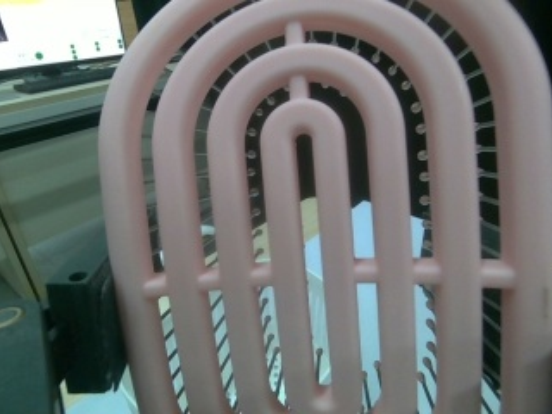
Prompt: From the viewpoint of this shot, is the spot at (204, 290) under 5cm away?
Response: No

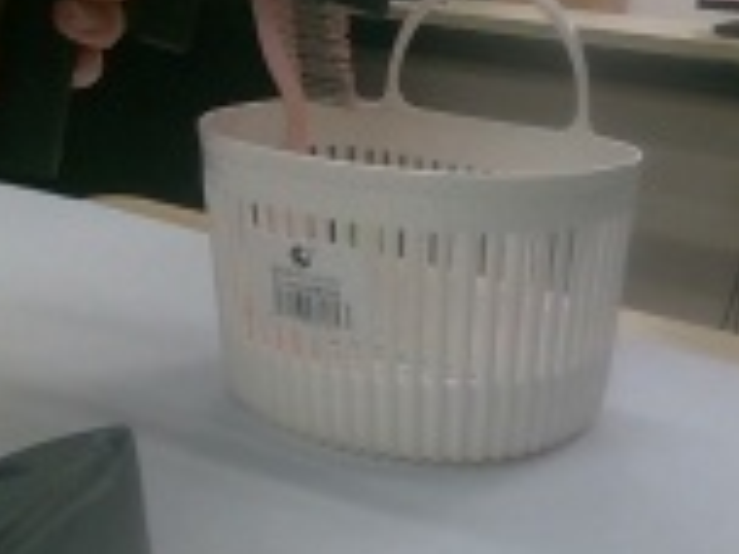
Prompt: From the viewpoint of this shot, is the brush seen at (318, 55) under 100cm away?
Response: Yes

